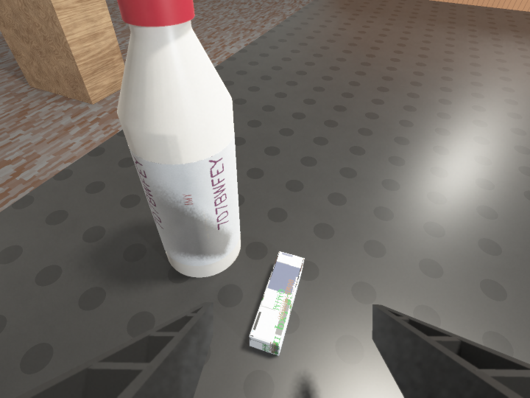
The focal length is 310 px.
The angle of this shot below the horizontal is 45 degrees.
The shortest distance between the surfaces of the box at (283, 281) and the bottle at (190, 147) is 0.031 m.
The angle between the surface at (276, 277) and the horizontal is 0 degrees.
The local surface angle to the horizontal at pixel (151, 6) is 90 degrees.
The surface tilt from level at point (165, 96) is 65 degrees.
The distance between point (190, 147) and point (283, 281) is 0.110 m.
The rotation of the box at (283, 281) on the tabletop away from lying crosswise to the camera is 72 degrees.
